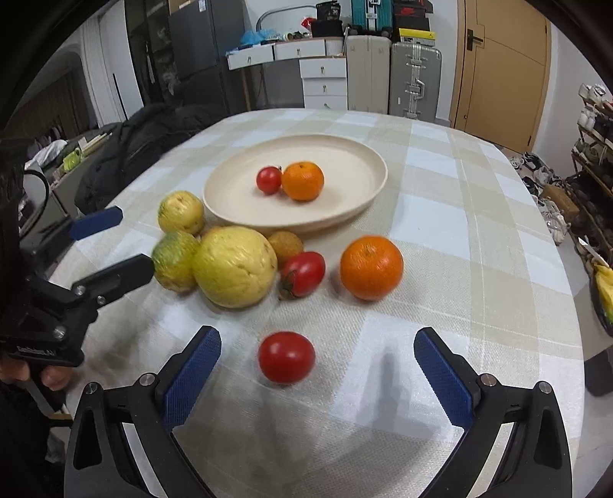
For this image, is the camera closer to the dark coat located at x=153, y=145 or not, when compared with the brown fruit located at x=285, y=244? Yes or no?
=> no
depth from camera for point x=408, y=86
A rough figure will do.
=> 179 centimetres
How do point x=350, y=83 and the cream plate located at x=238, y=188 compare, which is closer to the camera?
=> the cream plate located at x=238, y=188
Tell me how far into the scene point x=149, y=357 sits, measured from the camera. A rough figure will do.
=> 14 centimetres
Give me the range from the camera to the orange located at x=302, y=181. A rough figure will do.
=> 21 centimetres
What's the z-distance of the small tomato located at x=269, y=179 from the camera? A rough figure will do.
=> 23 centimetres
